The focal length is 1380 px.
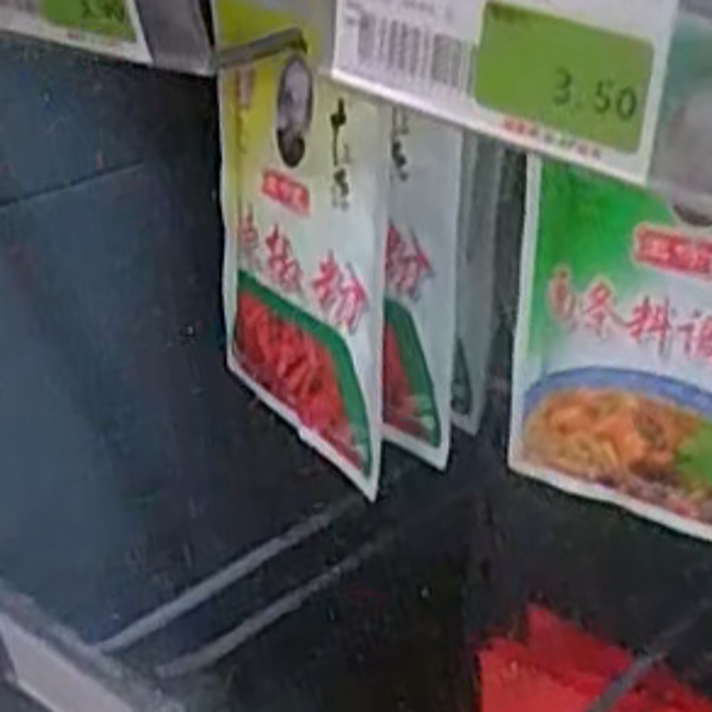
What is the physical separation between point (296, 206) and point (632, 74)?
0.678 ft

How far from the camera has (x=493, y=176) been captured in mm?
428

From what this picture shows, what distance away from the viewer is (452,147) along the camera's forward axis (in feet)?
1.417

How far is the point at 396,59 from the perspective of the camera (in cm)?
29.9

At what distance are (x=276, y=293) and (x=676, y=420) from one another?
148mm

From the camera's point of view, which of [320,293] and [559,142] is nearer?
[559,142]

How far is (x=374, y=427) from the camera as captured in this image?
0.459 m

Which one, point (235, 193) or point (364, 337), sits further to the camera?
point (235, 193)

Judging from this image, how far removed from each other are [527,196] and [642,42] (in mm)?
155

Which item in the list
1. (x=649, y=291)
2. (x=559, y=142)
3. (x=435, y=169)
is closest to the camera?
(x=559, y=142)

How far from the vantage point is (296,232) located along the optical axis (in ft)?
1.502

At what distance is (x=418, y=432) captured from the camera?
0.475m

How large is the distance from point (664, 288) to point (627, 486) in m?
0.067

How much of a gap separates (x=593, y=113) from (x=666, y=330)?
0.136m

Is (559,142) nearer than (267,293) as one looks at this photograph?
Yes

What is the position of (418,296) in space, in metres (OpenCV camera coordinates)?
(0.021, -0.020, 0.459)

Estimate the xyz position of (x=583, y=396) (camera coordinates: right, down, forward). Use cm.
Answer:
(6.8, 1.2, 42.2)

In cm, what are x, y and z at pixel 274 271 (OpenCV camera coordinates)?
(-2.8, -2.9, 47.7)

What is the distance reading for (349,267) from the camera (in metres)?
0.438

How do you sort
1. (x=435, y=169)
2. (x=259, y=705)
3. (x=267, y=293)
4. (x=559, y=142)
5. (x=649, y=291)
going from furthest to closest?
1. (x=259, y=705)
2. (x=267, y=293)
3. (x=435, y=169)
4. (x=649, y=291)
5. (x=559, y=142)

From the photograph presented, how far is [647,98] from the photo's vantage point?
26.1 centimetres

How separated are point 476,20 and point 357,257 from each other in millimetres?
160

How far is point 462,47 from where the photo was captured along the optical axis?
283mm
